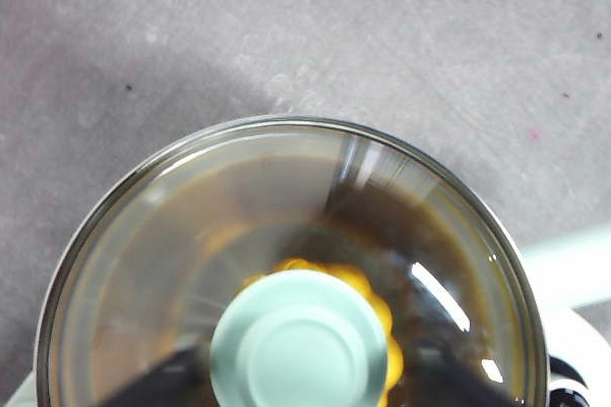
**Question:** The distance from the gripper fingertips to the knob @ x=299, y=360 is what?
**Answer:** 0.021 m

